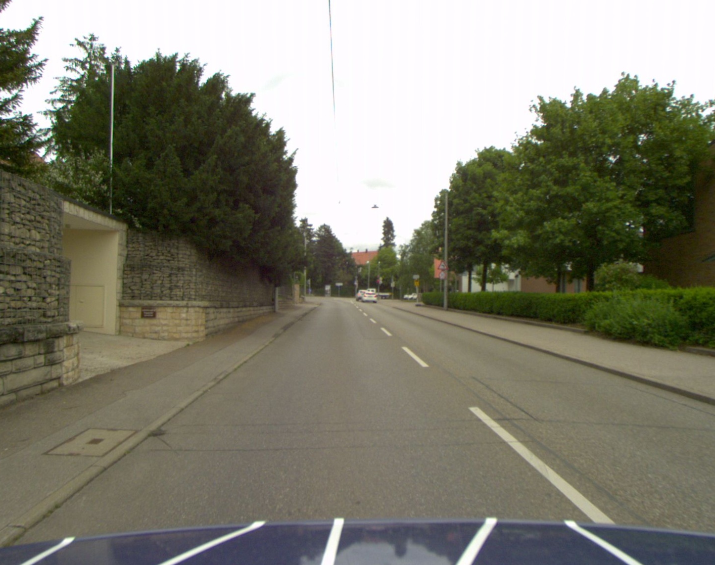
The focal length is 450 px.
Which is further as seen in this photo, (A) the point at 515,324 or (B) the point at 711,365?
(A) the point at 515,324

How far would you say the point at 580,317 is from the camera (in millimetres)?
17006

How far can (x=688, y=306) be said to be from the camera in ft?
37.8

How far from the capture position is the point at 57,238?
7.09 m

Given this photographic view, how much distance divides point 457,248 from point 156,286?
25709 millimetres

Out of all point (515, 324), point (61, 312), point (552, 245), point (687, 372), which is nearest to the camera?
point (61, 312)

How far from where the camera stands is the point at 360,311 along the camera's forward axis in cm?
2637

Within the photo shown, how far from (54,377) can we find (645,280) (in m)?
20.7

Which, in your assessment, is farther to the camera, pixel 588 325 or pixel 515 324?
pixel 515 324

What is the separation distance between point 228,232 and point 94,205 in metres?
3.63

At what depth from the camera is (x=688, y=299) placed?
11448 mm

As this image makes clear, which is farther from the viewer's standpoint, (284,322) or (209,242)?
(284,322)

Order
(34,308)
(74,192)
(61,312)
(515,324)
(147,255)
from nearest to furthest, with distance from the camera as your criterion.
(34,308) < (61,312) < (74,192) < (147,255) < (515,324)

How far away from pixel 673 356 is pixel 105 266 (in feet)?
46.5

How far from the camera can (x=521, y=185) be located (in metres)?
22.1

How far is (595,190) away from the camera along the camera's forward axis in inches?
762

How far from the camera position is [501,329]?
17.0 m

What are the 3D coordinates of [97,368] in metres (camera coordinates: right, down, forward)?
(-5.06, 1.67, 8.47)

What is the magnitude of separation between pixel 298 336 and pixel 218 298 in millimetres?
3114

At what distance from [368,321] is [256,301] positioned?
20.6 feet

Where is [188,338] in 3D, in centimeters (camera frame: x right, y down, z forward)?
(-489, 161, 1270)

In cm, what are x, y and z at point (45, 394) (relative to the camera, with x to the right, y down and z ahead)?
(-436, 156, 605)

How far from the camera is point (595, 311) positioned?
50.0 feet
